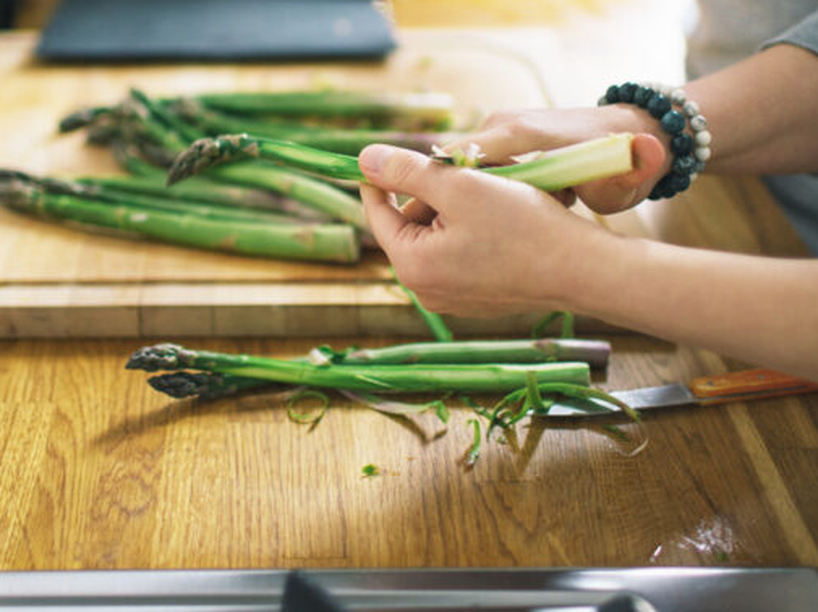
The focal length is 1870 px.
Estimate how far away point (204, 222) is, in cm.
98.0
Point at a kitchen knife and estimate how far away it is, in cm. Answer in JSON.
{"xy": [698, 394], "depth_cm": 89.1}
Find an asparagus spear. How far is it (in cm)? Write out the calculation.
Location: (349, 165)
Endpoints: (177, 159), (630, 162)
Size in the image = √((630 − 177)² + (162 − 159)²) = 453 px
Actual size ≈ 20.6 cm
Depth = focal length × actual size ÷ size in the image = 1870 × 20.6 ÷ 453 = 85.0 cm
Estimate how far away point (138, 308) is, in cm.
93.5
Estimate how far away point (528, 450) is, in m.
0.863
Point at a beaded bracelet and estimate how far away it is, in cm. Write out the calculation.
Location: (674, 127)
Endpoints: (640, 83), (695, 177)
Size in the image = √((695 − 640)² + (177 − 83)²) = 109 px
Actual size ≈ 5.2 cm
Depth = focal length × actual size ÷ size in the image = 1870 × 5.2 ÷ 109 = 89.2 cm
